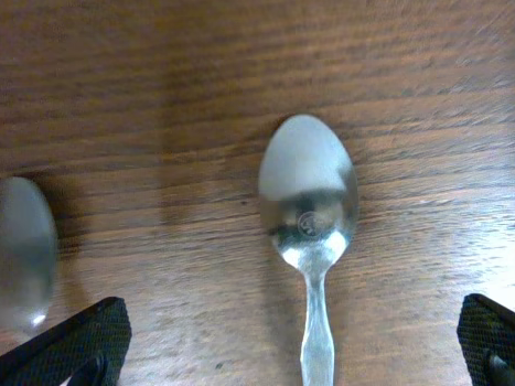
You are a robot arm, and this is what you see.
How far into the scene is the spoon handle located at x=319, y=347, counting from the camera?
(A) 6.2 centimeters
(B) 12.0 centimeters
(C) 1.7 centimeters
(D) 3.2 centimeters
Answer: B
Find the gripper-frame vertical offset from the pointing axis to the spoon handle located at x=319, y=347.
(A) down: 2.8 centimeters
(B) up: 2.8 centimeters
Answer: A
To get my fingers lined up with the spoon handle located at x=319, y=347, which way and how far do I move sideways? [centimeters]
Answer: right: 0.9 centimeters
